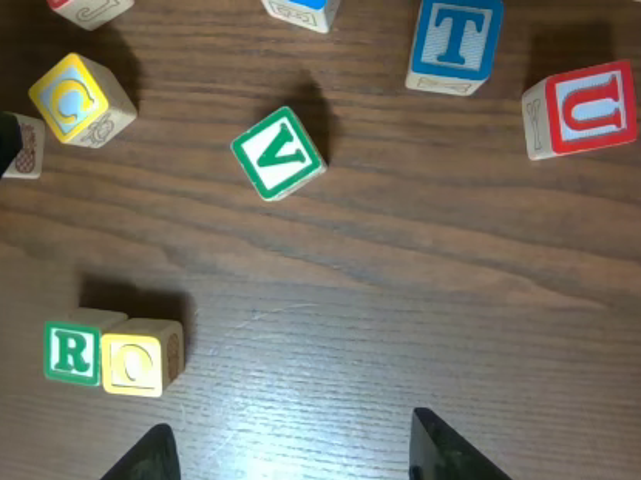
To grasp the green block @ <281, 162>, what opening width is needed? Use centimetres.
3.0
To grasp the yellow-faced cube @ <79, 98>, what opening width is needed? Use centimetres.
4.0
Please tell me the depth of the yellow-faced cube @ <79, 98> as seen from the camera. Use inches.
8.7
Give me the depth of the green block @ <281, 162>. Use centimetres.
21.1
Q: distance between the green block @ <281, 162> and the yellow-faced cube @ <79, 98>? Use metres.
0.096
